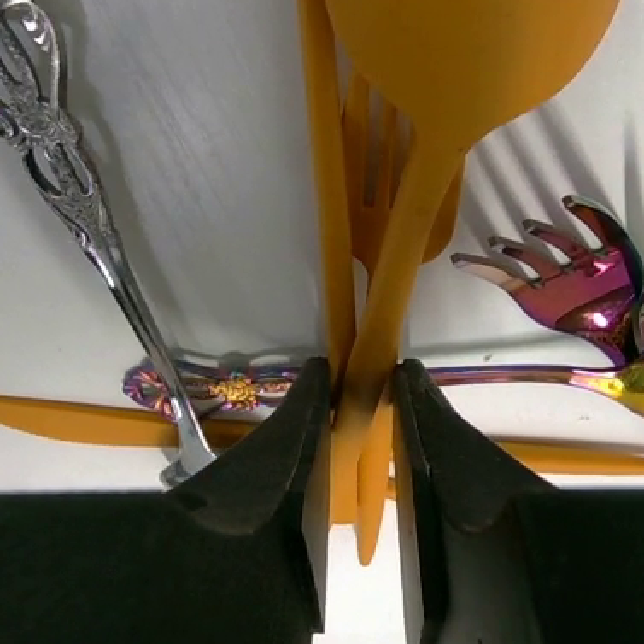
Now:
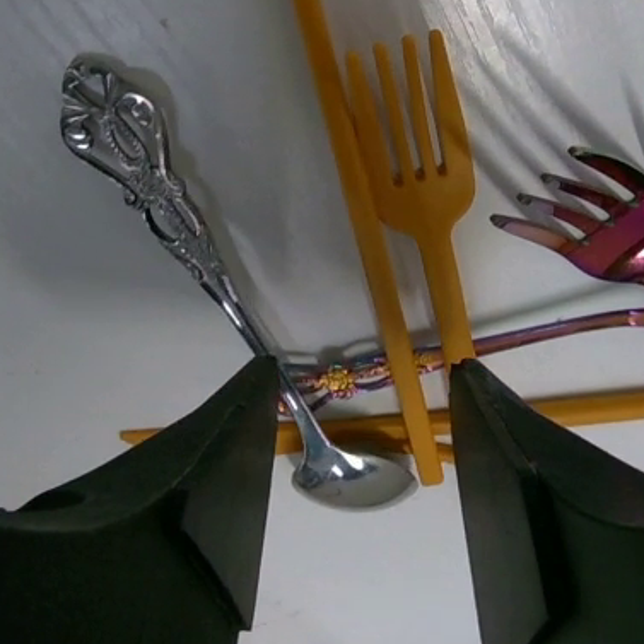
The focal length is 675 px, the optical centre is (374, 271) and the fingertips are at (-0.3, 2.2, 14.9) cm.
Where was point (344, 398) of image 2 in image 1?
[241, 410]
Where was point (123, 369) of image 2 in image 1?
out of view
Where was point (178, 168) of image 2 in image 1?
[76, 107]
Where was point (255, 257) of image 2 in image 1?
[162, 233]
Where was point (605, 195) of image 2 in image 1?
[573, 242]
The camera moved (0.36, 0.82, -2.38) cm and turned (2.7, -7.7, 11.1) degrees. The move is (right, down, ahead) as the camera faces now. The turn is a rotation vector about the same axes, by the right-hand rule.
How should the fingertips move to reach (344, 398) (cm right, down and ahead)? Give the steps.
In image 1: (241, 410)
Lens distortion: small
Without the rotation = (241, 410) rotated by (-2.7, 7.7, -11.1) degrees = (364, 455)
Shift in y = 455 - 398 = 57 px
Pixels from centre = 455 - 271 = 184 px
Depth = (focal length × move down - pixels from centre × move ahead) / shift = (675 × 0.82 - 184 × (-2.38)) / 57 = (553.5 - (-437.92)) / 57 = 991.42 / 57 = 17.4 cm
Right of the camera = (x - centre x) × depth / focal length = (344 - 374) × 17.4 / 675 = -0.8 cm
Down from the camera = (y - centre y) × depth / focal length = (398 - 271) × 17.4 / 675 = 3.3 cm
Offset = (right, down, depth) - fingertips = (-0.8, 3.3, 17.4) - (-0.3, 2.2, 14.9) = (-0.5, 1.1, 2.5) cm
Would closing now pinch that exact spot? no
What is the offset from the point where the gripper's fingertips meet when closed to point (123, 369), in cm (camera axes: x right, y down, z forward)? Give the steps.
In image 1: out of view, so can't triangulate
Depth by eye ≈ 17.2 cm
Right of the camera = (x - centre x) × depth / focal length = (123 - 374) × 17.2 / 675 = -6.4 cm
Down from the camera = (y - centre y) × depth / focal length = (369 - 271) × 17.2 / 675 = 2.5 cm
Offset = (right, down, depth) - fingertips = (-6.4, 2.5, 17.2) - (-0.3, 2.2, 14.9) = (-6.1, 0.3, 2.3) cm
Would closing now pinch that exact spot? no
